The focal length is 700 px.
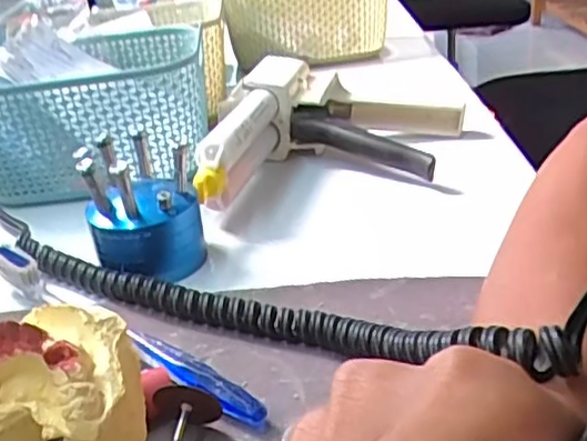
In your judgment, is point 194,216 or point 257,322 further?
point 194,216

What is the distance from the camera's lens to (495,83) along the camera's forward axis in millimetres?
1628

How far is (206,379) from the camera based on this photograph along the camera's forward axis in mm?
268

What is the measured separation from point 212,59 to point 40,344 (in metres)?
0.38

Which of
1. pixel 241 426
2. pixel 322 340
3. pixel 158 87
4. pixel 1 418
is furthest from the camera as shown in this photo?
pixel 158 87

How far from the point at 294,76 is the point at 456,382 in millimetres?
393

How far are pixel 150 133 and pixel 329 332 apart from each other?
20.6 centimetres

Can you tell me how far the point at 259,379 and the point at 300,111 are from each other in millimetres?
226

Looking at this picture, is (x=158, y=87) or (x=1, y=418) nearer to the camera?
(x=1, y=418)

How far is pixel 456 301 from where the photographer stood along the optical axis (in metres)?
0.32

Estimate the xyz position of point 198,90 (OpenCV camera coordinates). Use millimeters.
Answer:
(-61, -83, 447)

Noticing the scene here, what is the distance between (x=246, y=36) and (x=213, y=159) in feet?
1.04

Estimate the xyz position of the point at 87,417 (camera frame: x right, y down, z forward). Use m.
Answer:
(-0.054, 0.051, 0.180)

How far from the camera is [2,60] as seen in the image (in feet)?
1.39

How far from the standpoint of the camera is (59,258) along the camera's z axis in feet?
1.23

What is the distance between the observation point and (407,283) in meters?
0.33

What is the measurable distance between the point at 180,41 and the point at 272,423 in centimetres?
33.4

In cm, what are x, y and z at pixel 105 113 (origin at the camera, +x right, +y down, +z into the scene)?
(-11.5, -6.5, 42.5)

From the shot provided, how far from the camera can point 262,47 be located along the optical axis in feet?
2.20

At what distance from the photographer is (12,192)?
17.75 inches

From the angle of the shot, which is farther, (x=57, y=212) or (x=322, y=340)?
(x=57, y=212)

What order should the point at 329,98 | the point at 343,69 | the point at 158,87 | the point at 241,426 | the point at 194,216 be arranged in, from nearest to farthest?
the point at 241,426
the point at 194,216
the point at 158,87
the point at 329,98
the point at 343,69

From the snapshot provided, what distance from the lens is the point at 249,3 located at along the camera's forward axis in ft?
2.07
